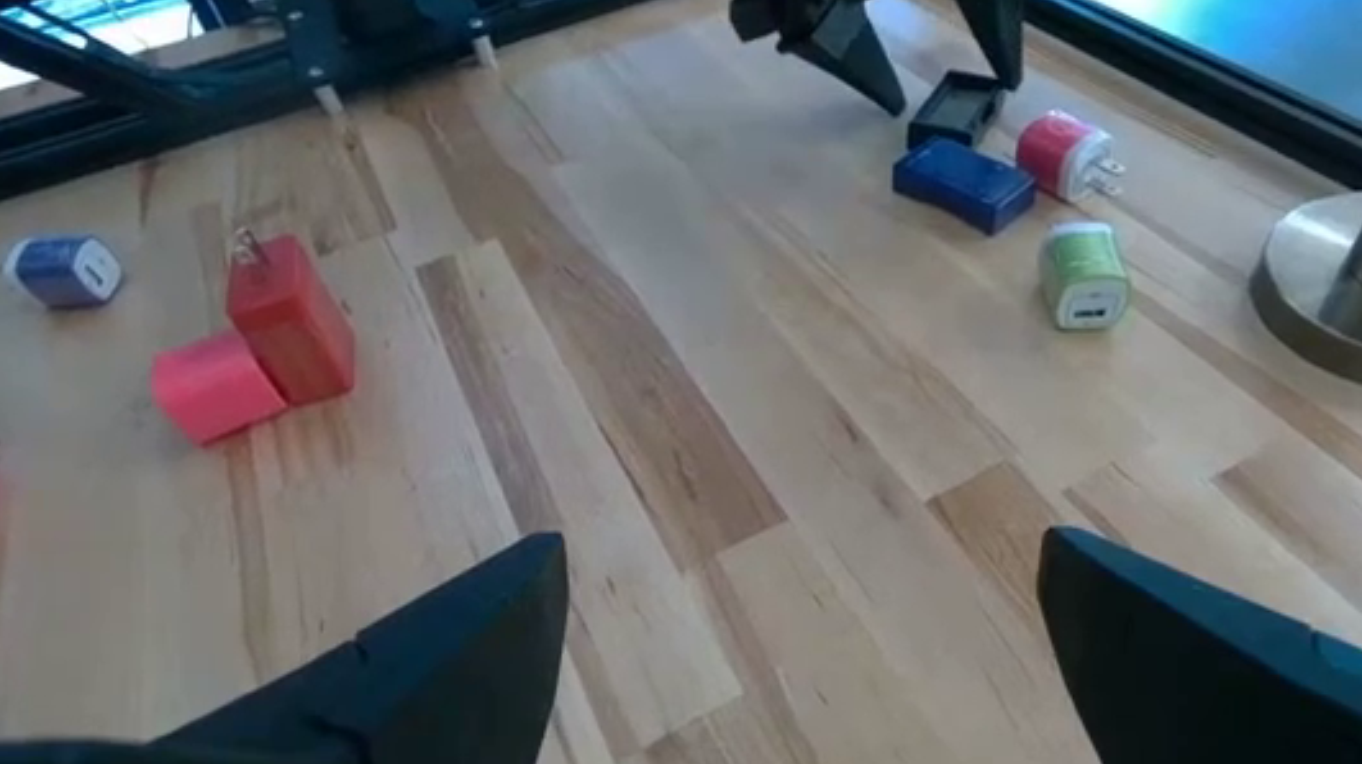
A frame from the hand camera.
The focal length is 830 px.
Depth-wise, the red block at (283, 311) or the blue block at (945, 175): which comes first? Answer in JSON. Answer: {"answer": "red block"}
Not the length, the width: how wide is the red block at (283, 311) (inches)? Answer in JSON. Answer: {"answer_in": 1.5}
